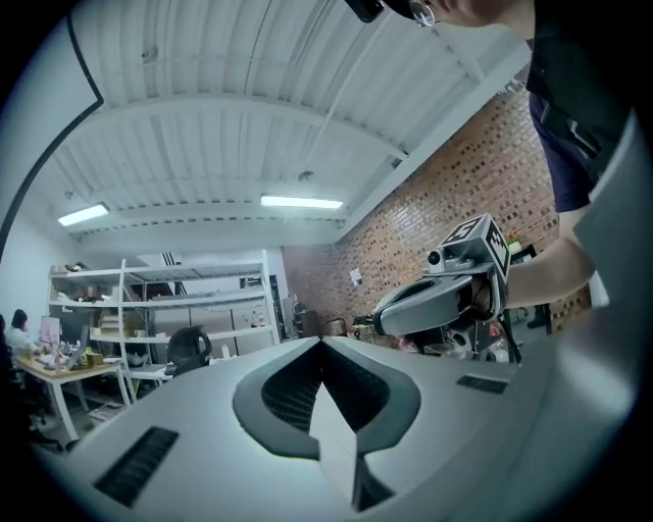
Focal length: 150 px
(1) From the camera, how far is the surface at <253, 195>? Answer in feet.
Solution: 7.2 ft.
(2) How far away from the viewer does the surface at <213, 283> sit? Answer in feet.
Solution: 11.4 ft.
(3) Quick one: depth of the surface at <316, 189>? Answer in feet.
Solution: 7.9 ft.
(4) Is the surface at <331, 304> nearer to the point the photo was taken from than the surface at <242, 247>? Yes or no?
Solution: No.
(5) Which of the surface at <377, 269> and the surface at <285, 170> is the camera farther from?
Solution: The surface at <377, 269>.
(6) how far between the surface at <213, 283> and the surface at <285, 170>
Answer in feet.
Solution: 11.0 ft.
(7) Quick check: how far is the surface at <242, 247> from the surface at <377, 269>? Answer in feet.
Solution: 8.3 ft.
